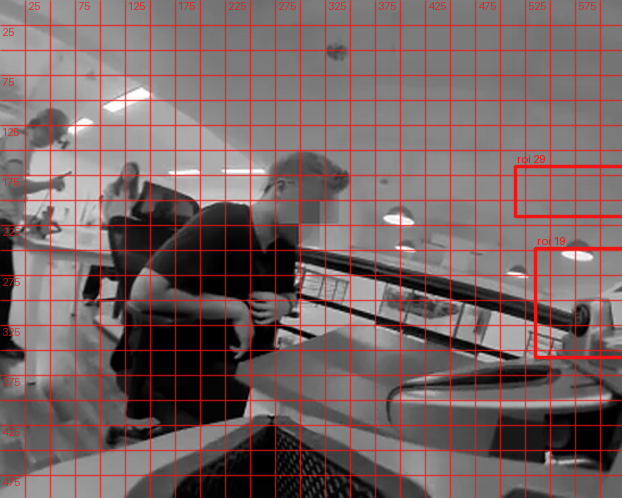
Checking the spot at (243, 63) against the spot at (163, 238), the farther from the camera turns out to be the spot at (243, 63).
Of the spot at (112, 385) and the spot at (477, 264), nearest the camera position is the spot at (112, 385).
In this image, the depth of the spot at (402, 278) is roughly 1.12 m.
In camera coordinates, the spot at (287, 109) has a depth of 3.42 m.
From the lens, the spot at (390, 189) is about 5.80 m away.
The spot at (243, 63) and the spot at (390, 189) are 4.08 m apart.
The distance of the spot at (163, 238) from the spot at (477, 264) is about 7.62 m.
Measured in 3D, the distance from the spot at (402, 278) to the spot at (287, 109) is 3.13 m.
